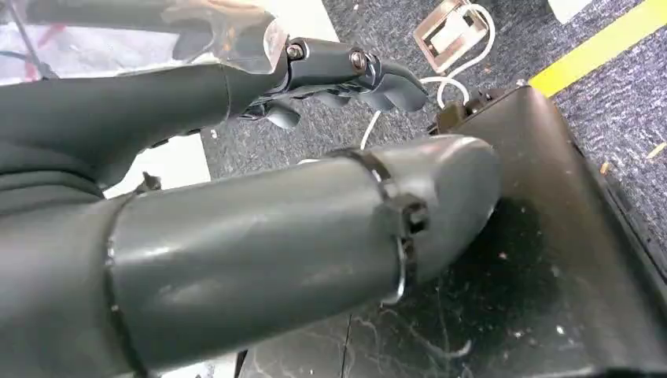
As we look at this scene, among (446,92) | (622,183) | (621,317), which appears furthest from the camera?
(446,92)

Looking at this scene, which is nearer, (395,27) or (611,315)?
(611,315)

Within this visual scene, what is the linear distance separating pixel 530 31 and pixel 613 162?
0.836 feet

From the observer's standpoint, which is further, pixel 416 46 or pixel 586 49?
pixel 416 46

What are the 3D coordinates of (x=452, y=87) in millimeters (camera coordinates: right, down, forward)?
(214, -204, 648)

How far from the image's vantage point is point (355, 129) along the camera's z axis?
0.727m

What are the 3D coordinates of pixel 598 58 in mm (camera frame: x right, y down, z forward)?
(387, -204, 506)

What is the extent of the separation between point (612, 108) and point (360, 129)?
1.387 ft

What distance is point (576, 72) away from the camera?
0.523m

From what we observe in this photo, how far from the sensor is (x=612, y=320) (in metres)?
0.037

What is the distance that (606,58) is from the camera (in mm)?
500

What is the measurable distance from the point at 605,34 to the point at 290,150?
0.653 metres

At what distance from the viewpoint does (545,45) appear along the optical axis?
55.3 cm

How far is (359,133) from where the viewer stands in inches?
28.34

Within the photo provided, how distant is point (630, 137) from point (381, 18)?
547mm

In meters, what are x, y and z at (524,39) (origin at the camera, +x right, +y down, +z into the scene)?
(0.312, -0.264, 0.573)

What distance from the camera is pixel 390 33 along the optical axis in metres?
0.762

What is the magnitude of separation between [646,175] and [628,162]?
0.087 feet

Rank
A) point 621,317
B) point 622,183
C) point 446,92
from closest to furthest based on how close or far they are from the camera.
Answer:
point 621,317, point 622,183, point 446,92

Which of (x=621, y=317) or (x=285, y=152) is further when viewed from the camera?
(x=285, y=152)

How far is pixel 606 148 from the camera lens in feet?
1.624

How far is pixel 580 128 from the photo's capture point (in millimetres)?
517
